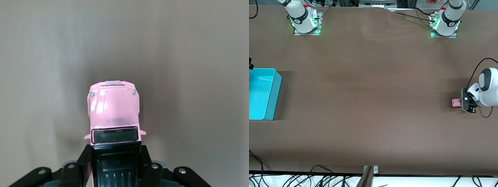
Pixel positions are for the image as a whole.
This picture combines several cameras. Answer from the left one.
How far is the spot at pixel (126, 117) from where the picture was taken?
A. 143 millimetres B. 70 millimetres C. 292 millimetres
A.
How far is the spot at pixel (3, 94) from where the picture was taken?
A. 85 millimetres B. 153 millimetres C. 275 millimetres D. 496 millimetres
B.
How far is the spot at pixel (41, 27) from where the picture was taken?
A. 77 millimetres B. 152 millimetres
B.
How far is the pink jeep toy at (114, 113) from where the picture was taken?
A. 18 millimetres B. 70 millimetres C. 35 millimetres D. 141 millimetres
D.
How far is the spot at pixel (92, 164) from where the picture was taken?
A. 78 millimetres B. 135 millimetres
B.
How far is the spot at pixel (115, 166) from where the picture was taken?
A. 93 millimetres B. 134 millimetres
B.
